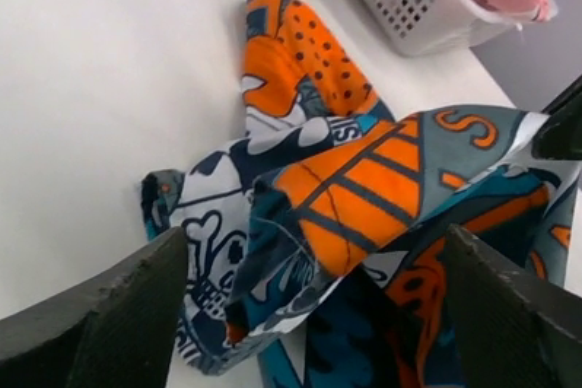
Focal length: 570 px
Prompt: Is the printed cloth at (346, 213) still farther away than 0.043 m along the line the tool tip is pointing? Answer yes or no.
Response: No.

